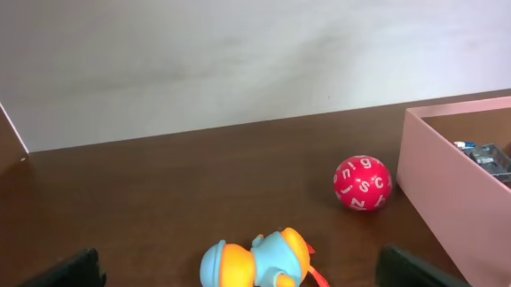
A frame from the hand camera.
<question>Is the red numbered ball thinner than 100 millimetres in width?</question>
<answer>Yes.</answer>
<question>Looking at this image, is the red numbered ball placed to the right or the left of the duck toy?</question>
<answer>Right.</answer>
<question>Take the red numbered ball as the reference point: in the frame, is the duck toy up or down from it?</question>
<answer>Down.</answer>
